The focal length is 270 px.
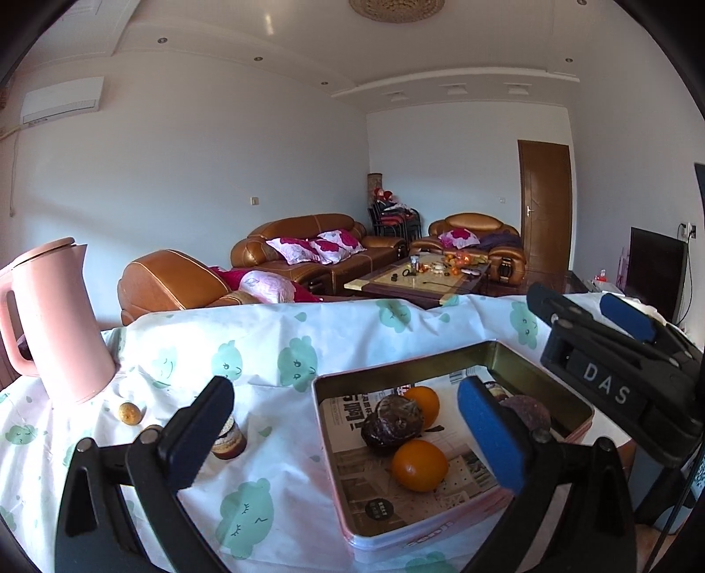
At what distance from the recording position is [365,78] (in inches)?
111.06

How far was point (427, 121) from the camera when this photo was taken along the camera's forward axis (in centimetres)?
360.4

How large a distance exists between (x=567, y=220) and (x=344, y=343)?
14.760ft

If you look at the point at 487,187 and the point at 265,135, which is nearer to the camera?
the point at 265,135

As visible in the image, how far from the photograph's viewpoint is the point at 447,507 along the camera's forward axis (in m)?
0.132

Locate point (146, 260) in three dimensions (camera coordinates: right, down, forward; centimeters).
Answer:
(-98.3, -20.3, 106.9)

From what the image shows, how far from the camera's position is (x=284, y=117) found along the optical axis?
2734mm

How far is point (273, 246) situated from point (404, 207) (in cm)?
238.8

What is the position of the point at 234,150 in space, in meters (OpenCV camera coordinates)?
(-1.144, -1.571, 2.323)

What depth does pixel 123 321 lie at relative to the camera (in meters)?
1.516

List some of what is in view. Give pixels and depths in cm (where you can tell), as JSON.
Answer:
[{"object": "dark wrinkled fruit", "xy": [393, 422], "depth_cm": 16.8}, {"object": "small yellowish fruit", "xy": [129, 413], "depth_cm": 19.5}, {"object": "pink kettle", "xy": [53, 322]}, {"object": "rectangular tin tray", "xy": [399, 377], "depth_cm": 24.5}]

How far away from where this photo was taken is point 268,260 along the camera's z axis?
2394 millimetres

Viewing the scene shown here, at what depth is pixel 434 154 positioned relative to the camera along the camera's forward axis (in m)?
3.743

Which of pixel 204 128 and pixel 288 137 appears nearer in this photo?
pixel 204 128

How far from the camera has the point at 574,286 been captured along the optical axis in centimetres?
275.2

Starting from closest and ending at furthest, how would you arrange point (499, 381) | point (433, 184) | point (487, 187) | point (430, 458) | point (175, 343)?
point (430, 458), point (499, 381), point (175, 343), point (487, 187), point (433, 184)

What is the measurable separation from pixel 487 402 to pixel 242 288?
1.356 m

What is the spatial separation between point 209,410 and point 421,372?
8.30 inches
